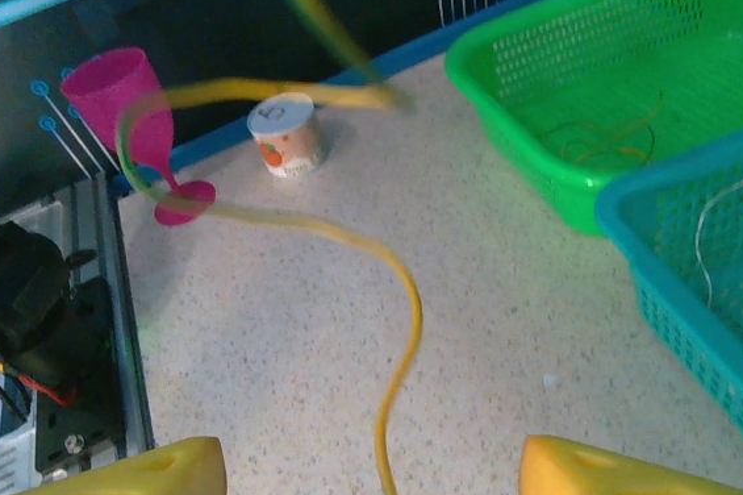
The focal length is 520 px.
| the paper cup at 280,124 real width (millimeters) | 64 |
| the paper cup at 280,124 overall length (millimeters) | 91 |
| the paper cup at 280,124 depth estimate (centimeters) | 54.0 |
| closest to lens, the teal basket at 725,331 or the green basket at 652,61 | teal basket |
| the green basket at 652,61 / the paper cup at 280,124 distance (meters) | 0.405 |
